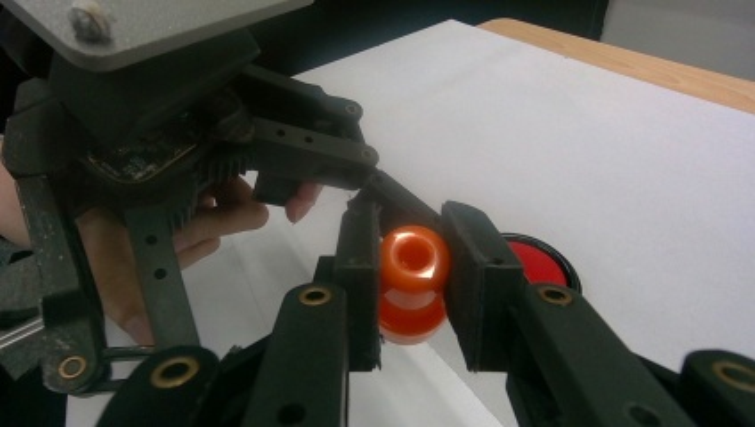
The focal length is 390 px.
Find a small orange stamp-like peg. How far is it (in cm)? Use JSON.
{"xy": [415, 255], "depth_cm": 10.9}
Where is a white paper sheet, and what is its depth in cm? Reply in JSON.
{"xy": [600, 162], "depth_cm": 28.5}
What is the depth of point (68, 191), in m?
0.088
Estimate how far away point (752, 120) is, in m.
0.297
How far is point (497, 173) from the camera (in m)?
0.293
